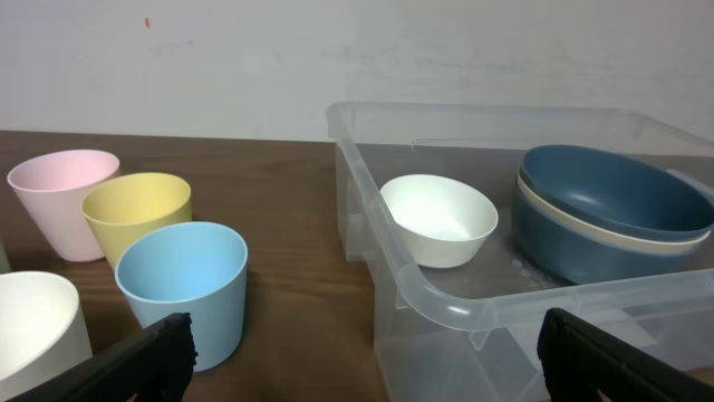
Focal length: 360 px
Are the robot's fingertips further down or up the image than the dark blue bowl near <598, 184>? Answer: down
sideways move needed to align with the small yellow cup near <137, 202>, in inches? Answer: 7.6 to the left
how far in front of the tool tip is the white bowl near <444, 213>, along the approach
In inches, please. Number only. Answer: 11.5
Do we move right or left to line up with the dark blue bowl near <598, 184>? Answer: right
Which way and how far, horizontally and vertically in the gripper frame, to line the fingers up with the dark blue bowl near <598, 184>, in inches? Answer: 11.0 to the right, 3.7 down
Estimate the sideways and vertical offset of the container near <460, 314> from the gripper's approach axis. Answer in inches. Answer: 1.7 to the right, 1.4 down
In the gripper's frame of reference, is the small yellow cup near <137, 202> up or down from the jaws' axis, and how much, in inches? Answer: 2.6 down
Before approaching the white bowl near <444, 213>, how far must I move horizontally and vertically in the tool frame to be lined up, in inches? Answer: 3.8 to the right, 4.8 down
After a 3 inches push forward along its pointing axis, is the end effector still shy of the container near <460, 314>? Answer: no
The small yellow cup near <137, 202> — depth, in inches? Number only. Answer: 12.3
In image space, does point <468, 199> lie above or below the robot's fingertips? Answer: above
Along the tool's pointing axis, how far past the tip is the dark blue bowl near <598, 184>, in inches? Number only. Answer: 12.5
